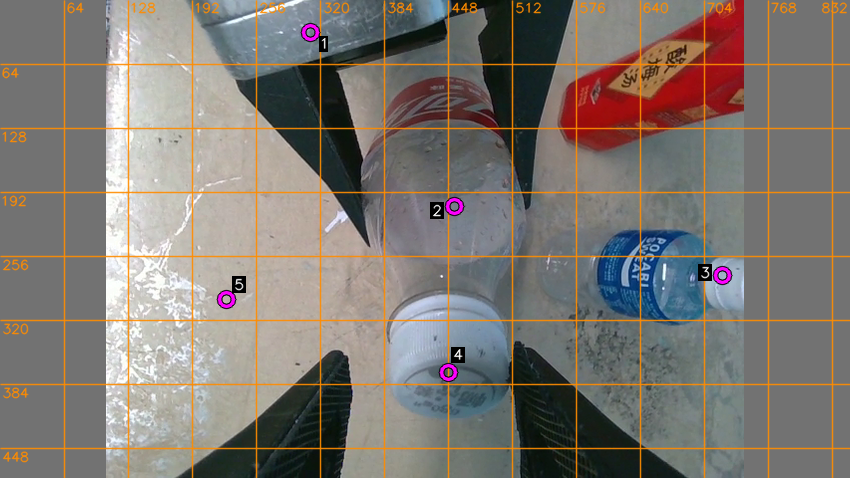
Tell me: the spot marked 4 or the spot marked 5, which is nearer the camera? The spot marked 4.
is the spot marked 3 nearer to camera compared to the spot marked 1 No.
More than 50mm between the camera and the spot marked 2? Yes.
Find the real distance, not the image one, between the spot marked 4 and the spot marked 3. 210mm.
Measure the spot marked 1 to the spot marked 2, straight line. 71mm.
